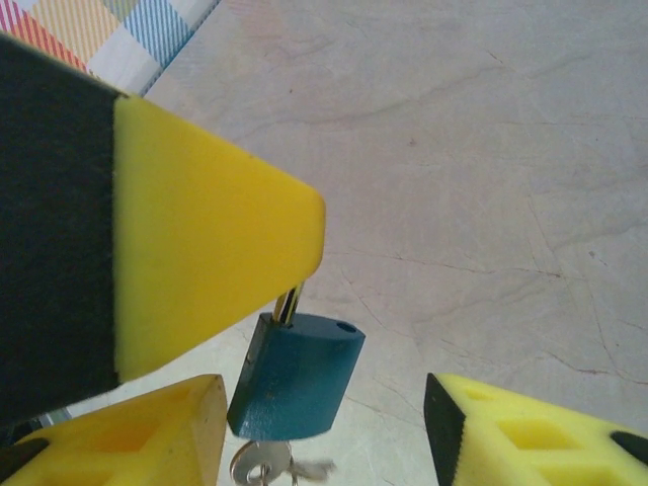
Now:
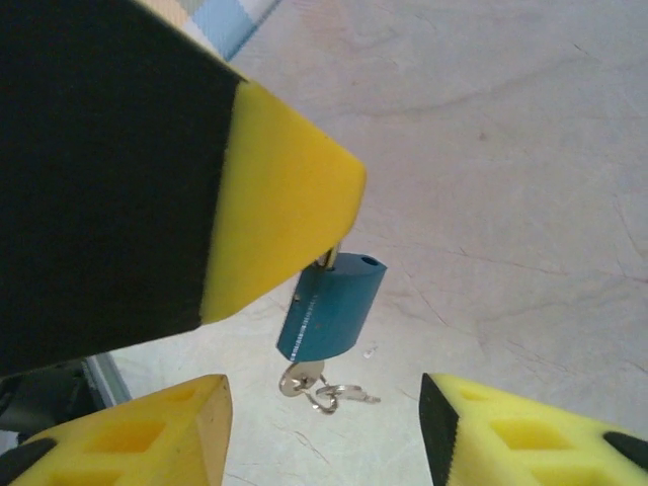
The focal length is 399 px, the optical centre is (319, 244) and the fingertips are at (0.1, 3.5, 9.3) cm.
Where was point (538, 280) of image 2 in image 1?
[465, 280]
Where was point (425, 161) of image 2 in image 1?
[361, 168]
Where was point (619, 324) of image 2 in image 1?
[535, 316]
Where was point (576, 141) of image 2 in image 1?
[495, 145]
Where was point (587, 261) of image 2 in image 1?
[507, 259]
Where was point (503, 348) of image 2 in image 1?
[437, 347]
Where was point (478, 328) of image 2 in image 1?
[414, 329]
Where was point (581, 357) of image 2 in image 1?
[505, 350]
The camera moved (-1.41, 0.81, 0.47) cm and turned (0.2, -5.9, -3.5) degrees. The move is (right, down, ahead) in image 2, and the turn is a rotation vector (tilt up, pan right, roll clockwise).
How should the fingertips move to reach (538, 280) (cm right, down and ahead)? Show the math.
Same point in image 1: (465, 280)
Lens distortion: small
Without the rotation = (465, 280) rotated by (-0.2, 5.9, 3.5) degrees = (511, 294)
Parallax in x = 511 - 538 = -27 px
Pixels from centre = 511 - 319 = 192 px
Depth = (focal length * move right - pixels from centre * move ahead) / parallax = (399 * (-1.41) - 192 * 0.47) / (-27) = (-562.59 - 90.24) / (-27) = -652.83 / (-27) = 24.2 cm
Right of the camera = (x - centre x) * depth / focal length = (538 - 319) * 24.2 / 399 = 13.3 cm
Down from the camera = (y - centre y) * depth / focal length = (280 - 244) * 24.2 / 399 = 2.2 cm
From the fingertips = (right, down, depth) - fingertips = (13.3, 2.2, 24.2) - (0.1, 3.5, 9.3) = (13.2, -1.3, 14.9) cm
Between the fingers? no
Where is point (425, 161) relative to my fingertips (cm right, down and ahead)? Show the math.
Same point in image 1: (361, 168)
Lens distortion: small, but there's too little parallax to triangulate reliably
Depth: about 32.7 cm
Right of the camera = (x - centre x) * depth / focal length = (425 - 319) * 32.7 / 399 = 8.7 cm
Down from the camera = (y - centre y) * depth / focal length = (161 - 244) * 32.7 / 399 = -6.8 cm
From the fingertips = (right, down, depth) - fingertips = (8.7, -6.8, 32.7) - (0.1, 3.5, 9.3) = (8.6, -10.3, 23.4) cm
Between the fingers? no
